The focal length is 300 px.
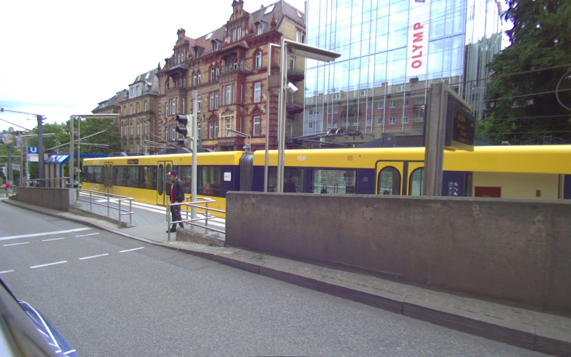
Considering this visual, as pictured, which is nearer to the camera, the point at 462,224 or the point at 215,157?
the point at 462,224

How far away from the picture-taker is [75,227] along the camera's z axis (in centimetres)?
990

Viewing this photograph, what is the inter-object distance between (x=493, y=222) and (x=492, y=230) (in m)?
0.08

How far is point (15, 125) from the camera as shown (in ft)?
57.4

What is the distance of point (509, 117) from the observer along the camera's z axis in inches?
760

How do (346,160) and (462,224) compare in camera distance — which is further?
(346,160)

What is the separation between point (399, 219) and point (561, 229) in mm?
1481

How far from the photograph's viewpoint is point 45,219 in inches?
496

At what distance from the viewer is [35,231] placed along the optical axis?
922cm

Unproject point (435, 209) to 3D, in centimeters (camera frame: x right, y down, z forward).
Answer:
(181, 36, 347)

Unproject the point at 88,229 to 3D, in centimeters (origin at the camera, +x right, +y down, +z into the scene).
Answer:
(-622, 163, 958)

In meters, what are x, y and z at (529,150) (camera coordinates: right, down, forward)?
(4.49, -0.46, 5.35)

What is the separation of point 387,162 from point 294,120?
93.2 ft

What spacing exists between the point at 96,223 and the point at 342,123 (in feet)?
79.8

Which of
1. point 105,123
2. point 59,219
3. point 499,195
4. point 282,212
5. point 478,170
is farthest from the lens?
point 105,123

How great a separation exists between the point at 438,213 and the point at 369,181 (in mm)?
4011

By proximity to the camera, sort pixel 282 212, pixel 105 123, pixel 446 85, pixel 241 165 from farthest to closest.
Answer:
pixel 105 123 → pixel 241 165 → pixel 282 212 → pixel 446 85

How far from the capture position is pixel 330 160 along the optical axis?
26.5 ft

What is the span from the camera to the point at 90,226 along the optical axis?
997cm

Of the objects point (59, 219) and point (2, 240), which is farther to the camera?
point (59, 219)

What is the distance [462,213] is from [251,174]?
7534 millimetres

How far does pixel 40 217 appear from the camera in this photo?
44.3 ft

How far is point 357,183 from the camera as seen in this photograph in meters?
7.56
